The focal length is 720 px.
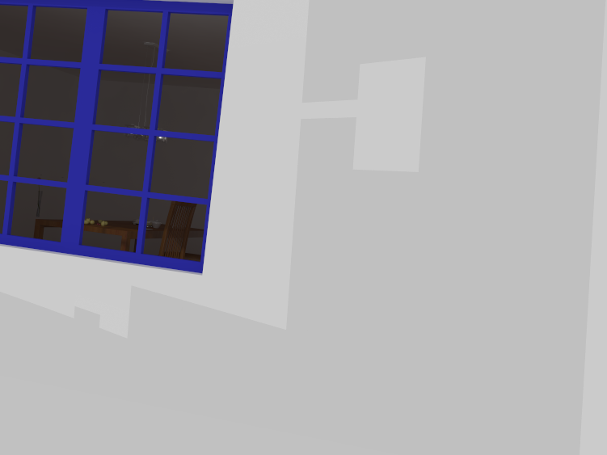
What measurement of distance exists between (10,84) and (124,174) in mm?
1845

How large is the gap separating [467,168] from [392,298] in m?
0.72

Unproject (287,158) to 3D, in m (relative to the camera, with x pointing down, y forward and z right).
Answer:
(-0.34, 3.60, -0.08)

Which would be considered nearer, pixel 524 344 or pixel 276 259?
pixel 524 344

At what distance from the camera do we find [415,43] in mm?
3410

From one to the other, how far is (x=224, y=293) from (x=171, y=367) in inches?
19.1

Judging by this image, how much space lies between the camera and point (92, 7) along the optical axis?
158 inches

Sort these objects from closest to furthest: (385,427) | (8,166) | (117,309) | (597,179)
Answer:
(597,179)
(385,427)
(117,309)
(8,166)

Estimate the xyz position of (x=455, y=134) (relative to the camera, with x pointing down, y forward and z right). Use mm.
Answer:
(-439, 3355, 719)

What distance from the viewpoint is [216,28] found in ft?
19.5

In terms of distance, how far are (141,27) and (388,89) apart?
3495mm

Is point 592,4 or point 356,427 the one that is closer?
point 592,4

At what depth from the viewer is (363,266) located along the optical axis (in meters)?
3.48

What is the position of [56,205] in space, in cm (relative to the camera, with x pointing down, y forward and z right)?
(-29, 968, -329)

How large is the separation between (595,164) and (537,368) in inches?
37.8

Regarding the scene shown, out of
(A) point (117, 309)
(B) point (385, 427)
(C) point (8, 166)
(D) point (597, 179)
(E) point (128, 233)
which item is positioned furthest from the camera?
(C) point (8, 166)

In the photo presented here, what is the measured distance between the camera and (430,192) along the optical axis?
133 inches

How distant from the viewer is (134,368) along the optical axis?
384 cm

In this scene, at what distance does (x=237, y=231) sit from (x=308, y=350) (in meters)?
0.70

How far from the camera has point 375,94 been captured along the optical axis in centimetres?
347

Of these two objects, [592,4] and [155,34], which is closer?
[592,4]

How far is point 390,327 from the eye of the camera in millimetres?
3443

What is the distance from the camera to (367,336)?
11.4 feet
